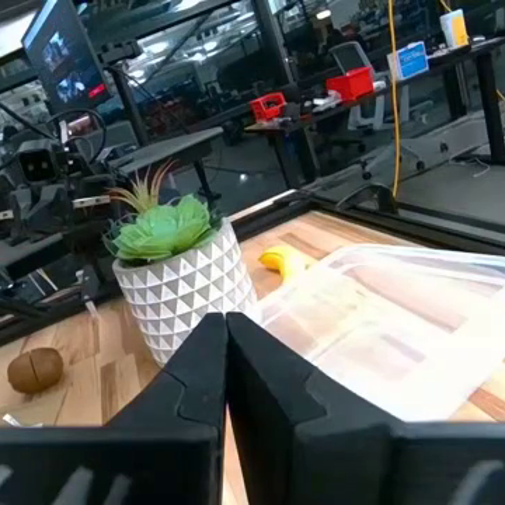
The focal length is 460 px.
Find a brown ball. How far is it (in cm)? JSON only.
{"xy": [34, 369], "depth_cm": 53.0}
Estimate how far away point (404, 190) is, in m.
3.218
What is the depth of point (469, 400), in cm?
30.7
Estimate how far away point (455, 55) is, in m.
2.413
